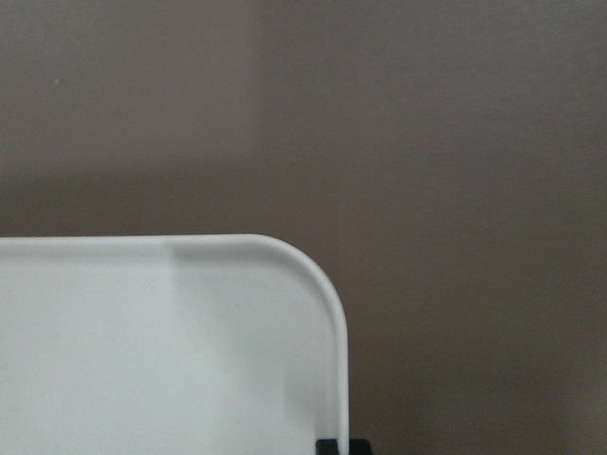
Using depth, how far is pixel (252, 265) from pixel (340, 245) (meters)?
From pixel (252, 265) to pixel (340, 245) it is 0.051 m.

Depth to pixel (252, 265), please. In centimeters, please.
In camera coordinates, pixel (252, 265) has a depth of 17.3 cm.

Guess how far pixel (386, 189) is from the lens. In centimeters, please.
The z-distance from the camera to pixel (386, 189) is 20.0 cm.

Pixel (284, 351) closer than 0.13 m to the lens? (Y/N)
N

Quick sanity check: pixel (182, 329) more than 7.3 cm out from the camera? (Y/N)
Y

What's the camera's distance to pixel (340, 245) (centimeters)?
The distance between the lens and pixel (340, 245) is 20.8 cm.

